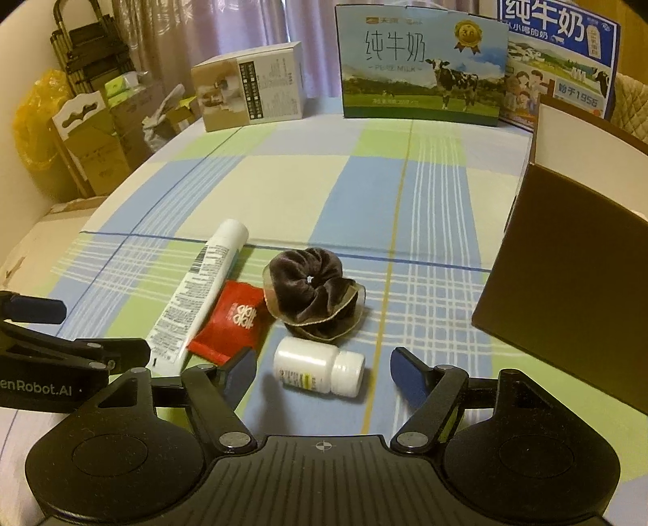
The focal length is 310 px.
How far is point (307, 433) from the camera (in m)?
0.152
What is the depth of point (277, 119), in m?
0.467
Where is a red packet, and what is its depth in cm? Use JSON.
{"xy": [231, 324], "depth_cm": 18.3}
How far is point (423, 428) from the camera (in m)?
0.062
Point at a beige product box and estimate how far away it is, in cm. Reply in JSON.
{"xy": [249, 97], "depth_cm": 43.5}
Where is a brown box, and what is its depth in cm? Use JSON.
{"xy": [575, 275], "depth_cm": 11.2}
